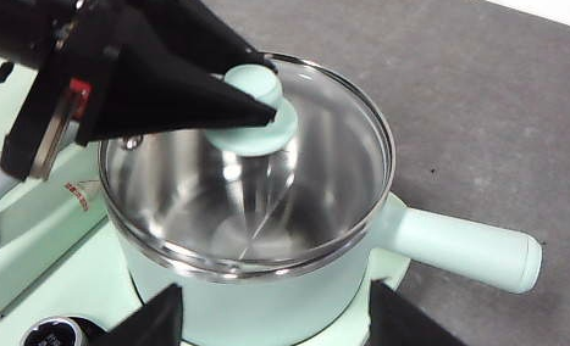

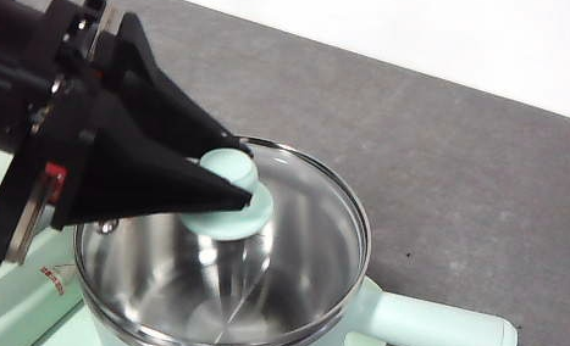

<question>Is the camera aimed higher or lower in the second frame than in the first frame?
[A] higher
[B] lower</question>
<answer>A</answer>
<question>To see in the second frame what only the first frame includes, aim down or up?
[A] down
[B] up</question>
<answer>A</answer>
